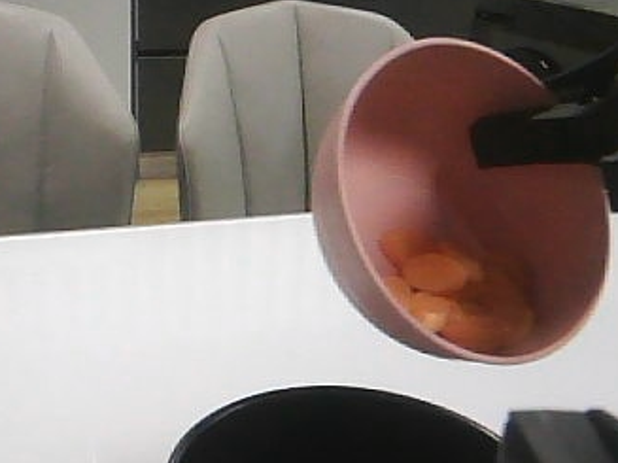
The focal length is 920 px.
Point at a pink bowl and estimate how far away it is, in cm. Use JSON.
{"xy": [395, 167], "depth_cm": 40.5}
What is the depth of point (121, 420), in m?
0.610
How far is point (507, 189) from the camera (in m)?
0.399
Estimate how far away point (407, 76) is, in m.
0.382
